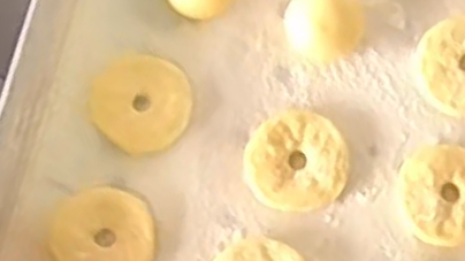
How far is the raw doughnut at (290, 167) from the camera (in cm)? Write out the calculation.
Edges: (242, 161), (350, 161)
Actual span ≈ 6.5 cm
Span in the image = 350 − 242 = 108 px
Focal length ≈ 900 px
Depth = focal length × actual span ÷ span in the image = 900 × 6.5 ÷ 108 = 54.2 cm
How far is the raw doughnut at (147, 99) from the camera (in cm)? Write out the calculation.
Edges: (88, 105), (193, 105)
Actual span ≈ 6.4 cm
Span in the image = 193 − 88 = 105 px
Depth = focal length × actual span ÷ span in the image = 900 × 6.4 ÷ 105 = 54.9 cm
